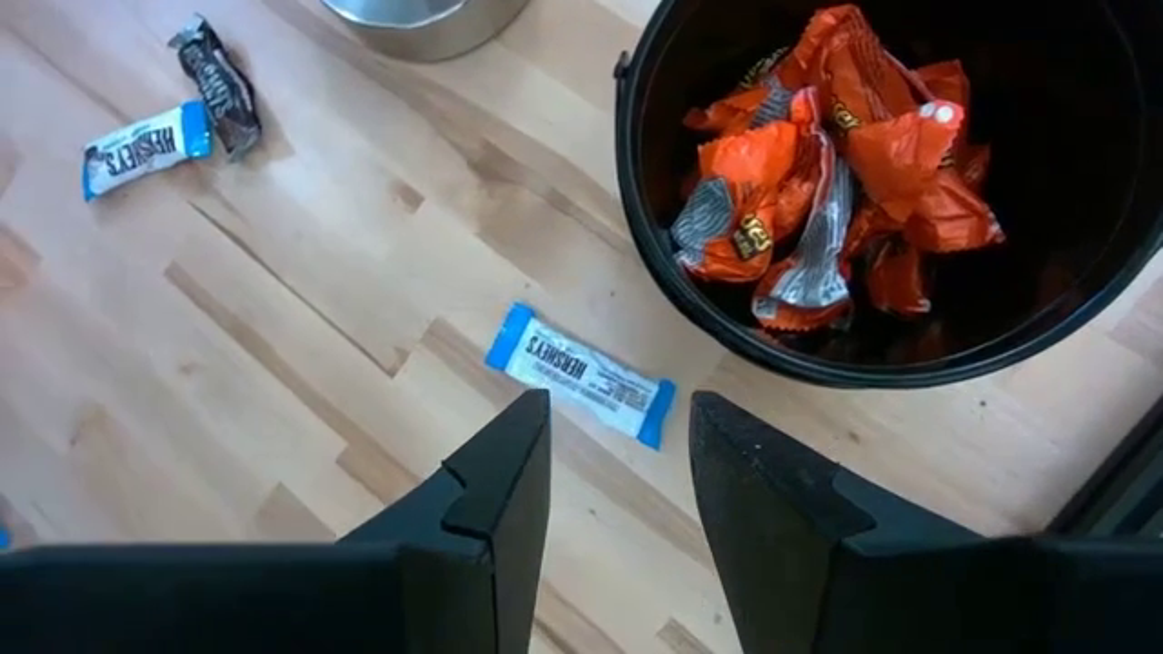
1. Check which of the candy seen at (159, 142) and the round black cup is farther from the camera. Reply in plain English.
The more distant is the candy.
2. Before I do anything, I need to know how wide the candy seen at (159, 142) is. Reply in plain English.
I'd put it at 2.8 cm.
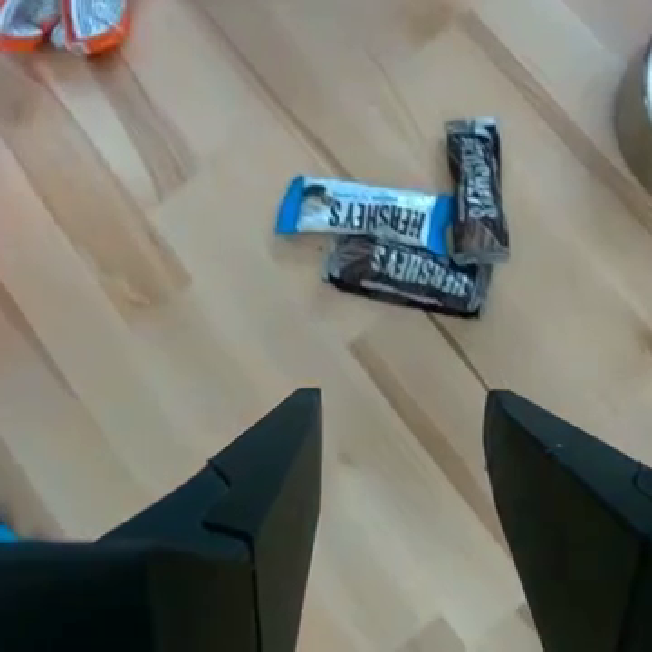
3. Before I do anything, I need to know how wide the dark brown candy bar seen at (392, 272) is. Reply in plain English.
I'd put it at 2.8 cm.
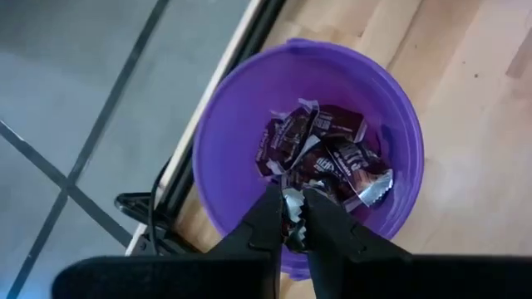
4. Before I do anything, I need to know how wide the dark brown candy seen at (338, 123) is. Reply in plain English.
I'd put it at 2.5 cm.
